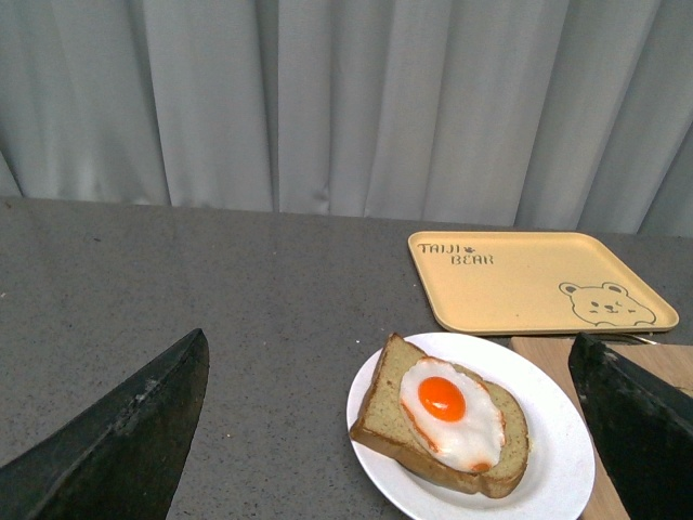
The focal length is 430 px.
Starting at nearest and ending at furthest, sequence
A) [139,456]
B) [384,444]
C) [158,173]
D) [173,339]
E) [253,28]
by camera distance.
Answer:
[139,456], [384,444], [173,339], [253,28], [158,173]

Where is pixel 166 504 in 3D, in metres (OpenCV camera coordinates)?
(-0.034, 0.045, 0.082)

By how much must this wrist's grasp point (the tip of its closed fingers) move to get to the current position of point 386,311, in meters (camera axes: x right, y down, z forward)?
(0.039, 0.037, 0.428)

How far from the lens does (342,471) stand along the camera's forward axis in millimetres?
349

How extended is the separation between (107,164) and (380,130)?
1.457ft

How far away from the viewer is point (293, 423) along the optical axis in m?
0.387

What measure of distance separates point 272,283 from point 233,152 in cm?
24.6

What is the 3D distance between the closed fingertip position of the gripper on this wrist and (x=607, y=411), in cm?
4.6

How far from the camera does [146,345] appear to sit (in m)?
0.461

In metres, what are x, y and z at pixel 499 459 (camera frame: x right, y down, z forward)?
(0.122, 0.153, 0.340)

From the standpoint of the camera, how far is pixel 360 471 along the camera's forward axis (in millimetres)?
351

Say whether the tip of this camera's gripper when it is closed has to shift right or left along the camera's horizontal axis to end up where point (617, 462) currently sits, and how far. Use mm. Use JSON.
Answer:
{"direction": "right", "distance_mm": 42}

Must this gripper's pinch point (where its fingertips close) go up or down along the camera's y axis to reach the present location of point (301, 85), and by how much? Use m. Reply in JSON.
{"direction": "up", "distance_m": 0.276}

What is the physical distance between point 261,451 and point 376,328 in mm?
195

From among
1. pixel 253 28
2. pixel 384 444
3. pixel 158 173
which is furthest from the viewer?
pixel 158 173

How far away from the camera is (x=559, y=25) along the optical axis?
0.569m

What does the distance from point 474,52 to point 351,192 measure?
27.3 cm

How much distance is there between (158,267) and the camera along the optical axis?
0.590 metres

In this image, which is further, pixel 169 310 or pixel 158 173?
pixel 158 173

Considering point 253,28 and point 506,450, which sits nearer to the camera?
point 506,450

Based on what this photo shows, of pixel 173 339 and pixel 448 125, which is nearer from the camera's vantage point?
pixel 173 339

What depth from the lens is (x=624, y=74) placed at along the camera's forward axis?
1.955 feet

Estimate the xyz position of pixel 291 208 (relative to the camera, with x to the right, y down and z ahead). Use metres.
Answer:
(-0.092, -0.098, 0.734)

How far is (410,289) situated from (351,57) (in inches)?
13.13

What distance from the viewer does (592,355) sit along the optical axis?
0.090 meters

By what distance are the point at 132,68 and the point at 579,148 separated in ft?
2.234

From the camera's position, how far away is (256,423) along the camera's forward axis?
38.6 centimetres
